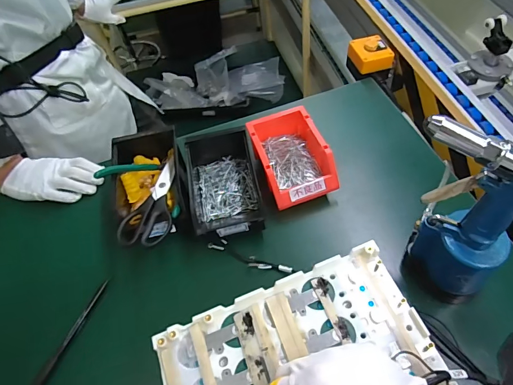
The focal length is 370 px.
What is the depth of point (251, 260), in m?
0.541
